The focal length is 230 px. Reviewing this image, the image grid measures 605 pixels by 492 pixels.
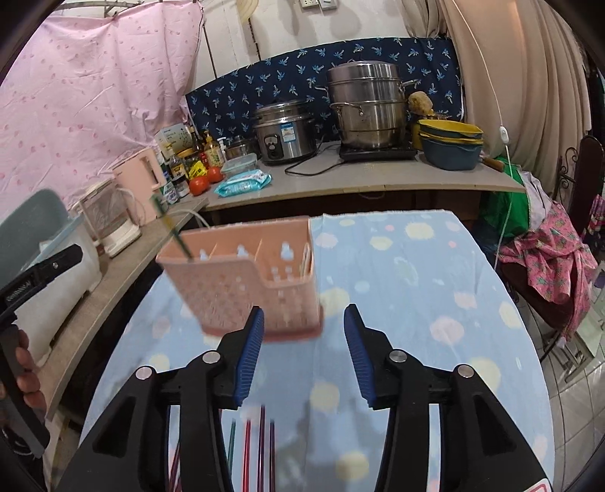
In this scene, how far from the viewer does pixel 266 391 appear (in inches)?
9.59

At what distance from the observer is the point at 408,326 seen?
27.9 cm

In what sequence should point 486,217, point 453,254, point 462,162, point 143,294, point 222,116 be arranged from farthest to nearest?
point 222,116, point 486,217, point 462,162, point 143,294, point 453,254

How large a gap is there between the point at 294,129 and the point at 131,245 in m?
0.723

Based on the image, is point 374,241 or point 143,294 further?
point 143,294

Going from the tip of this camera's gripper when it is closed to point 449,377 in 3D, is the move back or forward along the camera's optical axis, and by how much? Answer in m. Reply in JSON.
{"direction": "back", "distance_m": 0.065}

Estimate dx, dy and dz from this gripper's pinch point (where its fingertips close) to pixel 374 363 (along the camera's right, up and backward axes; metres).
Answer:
(0.024, -0.003, 0.054)

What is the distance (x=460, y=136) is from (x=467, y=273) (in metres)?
0.473

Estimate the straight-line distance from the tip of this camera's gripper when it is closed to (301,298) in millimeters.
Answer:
128

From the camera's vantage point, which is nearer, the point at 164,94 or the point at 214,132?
the point at 164,94

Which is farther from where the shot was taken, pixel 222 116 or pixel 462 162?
pixel 222 116

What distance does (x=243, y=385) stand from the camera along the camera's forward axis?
0.073 meters

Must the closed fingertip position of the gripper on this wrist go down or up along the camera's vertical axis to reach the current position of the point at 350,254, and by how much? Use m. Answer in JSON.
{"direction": "up", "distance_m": 0.036}

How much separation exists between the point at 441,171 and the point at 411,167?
0.103 m

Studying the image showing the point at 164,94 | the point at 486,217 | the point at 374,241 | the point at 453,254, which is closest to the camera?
the point at 453,254

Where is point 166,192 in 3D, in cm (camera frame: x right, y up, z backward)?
(-53.4, 24.2, -77.5)

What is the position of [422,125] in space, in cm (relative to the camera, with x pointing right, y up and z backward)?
(38.6, 42.1, -60.7)

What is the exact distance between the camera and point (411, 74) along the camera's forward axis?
0.771m

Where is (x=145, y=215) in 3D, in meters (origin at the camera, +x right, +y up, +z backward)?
(-0.548, 0.133, -0.665)

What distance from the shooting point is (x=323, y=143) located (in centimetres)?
113.7

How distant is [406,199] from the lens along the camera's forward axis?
0.707 m

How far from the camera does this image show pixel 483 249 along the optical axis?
763 millimetres

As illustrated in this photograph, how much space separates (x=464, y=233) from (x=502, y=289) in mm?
166

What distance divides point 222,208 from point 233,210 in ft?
0.137

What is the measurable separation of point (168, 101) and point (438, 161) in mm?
1280

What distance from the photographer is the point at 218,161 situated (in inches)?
41.18

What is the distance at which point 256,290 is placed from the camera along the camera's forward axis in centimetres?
24.8
